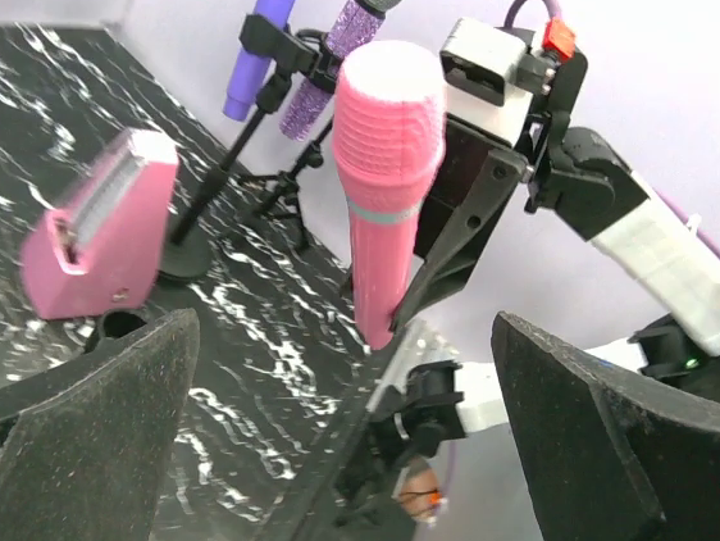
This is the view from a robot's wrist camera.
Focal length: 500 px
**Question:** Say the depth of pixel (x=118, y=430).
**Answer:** 9.8 cm

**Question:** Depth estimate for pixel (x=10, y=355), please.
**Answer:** 43.3 cm

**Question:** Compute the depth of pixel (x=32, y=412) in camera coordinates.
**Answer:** 7.2 cm

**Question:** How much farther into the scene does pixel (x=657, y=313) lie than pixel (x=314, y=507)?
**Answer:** 19.2 cm

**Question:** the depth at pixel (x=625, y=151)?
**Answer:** 66.7 cm

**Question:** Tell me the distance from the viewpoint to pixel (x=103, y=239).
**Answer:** 44.0 cm

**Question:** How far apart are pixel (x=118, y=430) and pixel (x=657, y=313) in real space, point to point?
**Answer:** 79.6 cm

